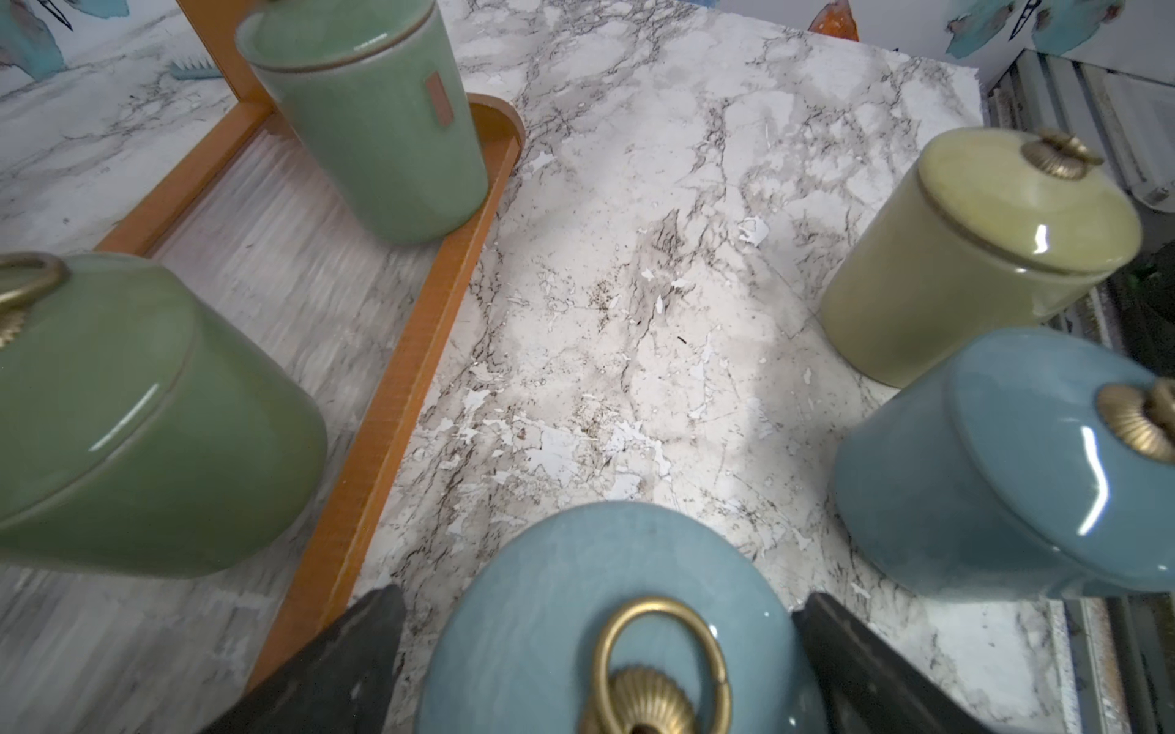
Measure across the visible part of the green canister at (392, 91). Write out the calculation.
Real size ≈ 7.1 cm
Opposite edges: (308, 149), (451, 51)
Size in the image = √((451 - 308)² + (149 - 51)²) = 173 px
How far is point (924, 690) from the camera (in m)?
0.07
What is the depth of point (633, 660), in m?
0.07
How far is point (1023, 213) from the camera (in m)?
0.14
